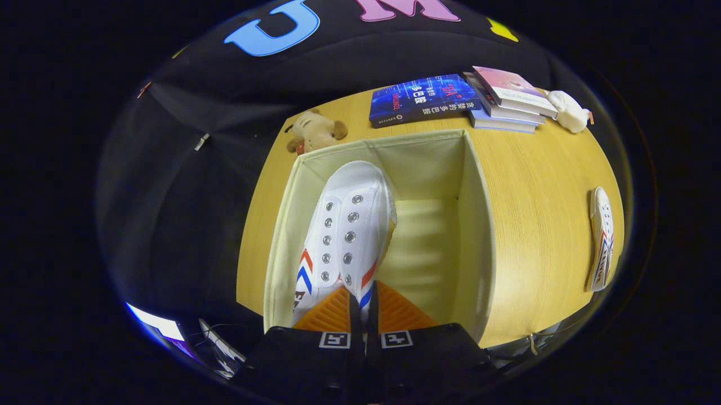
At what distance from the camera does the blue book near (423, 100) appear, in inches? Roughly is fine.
about 13 in
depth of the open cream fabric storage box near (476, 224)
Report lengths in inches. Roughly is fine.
about 6 in
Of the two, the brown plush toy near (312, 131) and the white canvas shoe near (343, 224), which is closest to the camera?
the white canvas shoe
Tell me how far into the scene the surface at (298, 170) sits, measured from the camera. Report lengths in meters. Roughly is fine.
about 0.20 m
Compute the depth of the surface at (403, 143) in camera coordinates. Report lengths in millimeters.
about 167 mm
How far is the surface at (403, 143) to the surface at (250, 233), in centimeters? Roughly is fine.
about 50 cm
